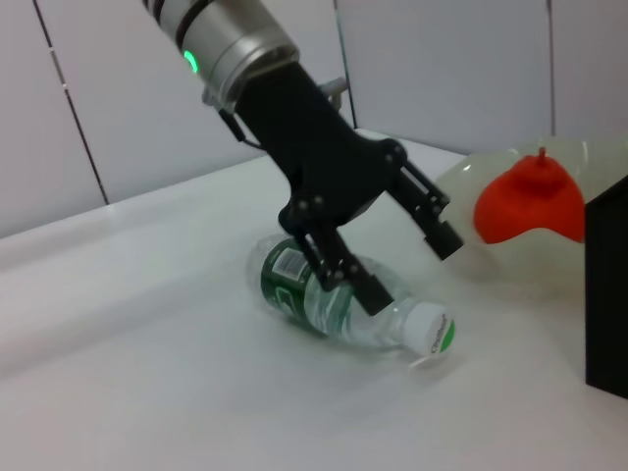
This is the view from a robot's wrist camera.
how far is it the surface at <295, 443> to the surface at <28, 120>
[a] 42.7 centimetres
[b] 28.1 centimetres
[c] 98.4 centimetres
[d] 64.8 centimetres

d

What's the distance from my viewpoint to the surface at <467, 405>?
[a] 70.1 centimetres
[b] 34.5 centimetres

b

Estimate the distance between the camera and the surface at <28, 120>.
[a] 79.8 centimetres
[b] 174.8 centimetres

a

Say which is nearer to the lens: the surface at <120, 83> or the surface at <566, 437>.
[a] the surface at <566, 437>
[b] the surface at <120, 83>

a

